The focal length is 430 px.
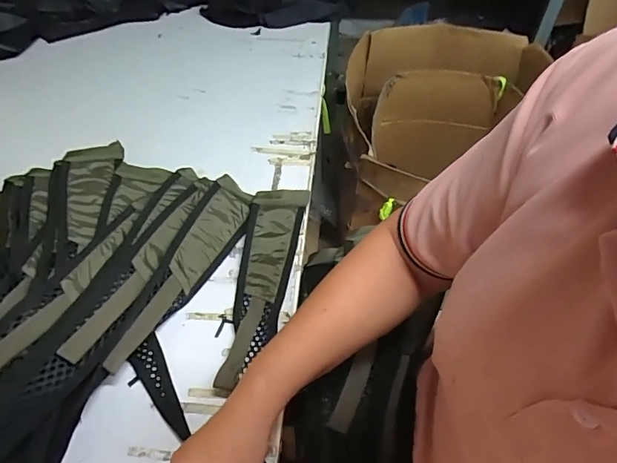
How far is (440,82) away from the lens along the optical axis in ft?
4.270

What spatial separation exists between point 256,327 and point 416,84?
1025 millimetres

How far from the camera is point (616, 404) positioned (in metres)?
0.193

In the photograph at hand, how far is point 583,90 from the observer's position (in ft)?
0.767

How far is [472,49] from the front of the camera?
1268mm

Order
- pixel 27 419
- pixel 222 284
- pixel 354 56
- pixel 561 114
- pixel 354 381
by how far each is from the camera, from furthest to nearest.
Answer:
pixel 354 56 → pixel 222 284 → pixel 354 381 → pixel 27 419 → pixel 561 114

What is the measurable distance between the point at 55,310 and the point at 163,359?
12.2 cm

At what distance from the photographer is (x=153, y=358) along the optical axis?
0.482 metres

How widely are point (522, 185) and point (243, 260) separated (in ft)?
1.240

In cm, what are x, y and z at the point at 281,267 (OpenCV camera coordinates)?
(-3.4, 4.5, 54.6)

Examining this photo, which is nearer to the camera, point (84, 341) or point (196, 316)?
point (84, 341)

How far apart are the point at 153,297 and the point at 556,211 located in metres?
0.409

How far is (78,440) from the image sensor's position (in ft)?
1.419

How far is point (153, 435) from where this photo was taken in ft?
1.418

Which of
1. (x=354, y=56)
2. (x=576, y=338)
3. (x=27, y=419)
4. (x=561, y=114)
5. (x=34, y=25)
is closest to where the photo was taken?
(x=576, y=338)

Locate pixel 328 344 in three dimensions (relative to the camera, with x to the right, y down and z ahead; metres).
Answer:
(0.018, 0.101, 0.389)

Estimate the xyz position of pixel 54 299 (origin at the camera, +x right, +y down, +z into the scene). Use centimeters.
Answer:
(-26.7, 7.1, 45.5)

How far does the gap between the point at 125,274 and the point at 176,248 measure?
6.4 cm

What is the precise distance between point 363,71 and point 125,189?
957 mm

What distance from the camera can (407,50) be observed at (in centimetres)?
134.1

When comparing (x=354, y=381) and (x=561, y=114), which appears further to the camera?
(x=354, y=381)

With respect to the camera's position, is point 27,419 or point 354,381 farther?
point 354,381

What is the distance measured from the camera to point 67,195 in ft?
1.787
